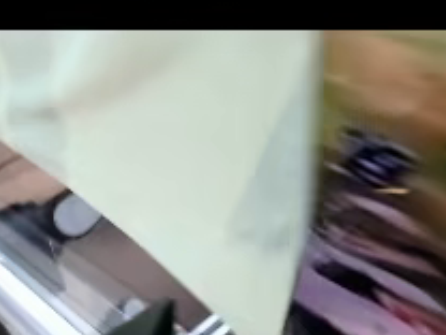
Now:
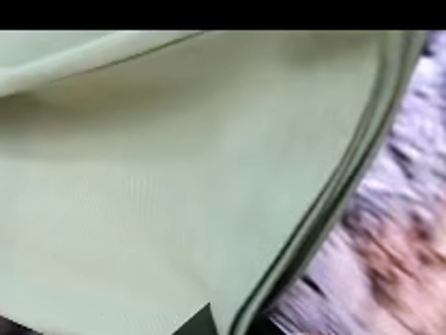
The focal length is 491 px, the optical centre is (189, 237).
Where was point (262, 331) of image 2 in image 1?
on the gripper
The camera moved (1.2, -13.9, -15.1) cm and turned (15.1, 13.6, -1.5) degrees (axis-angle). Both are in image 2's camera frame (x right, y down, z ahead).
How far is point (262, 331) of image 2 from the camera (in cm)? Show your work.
Match in image 1: it moves with the camera, so can't triangulate
Depth by eye ≈ 13.3 cm
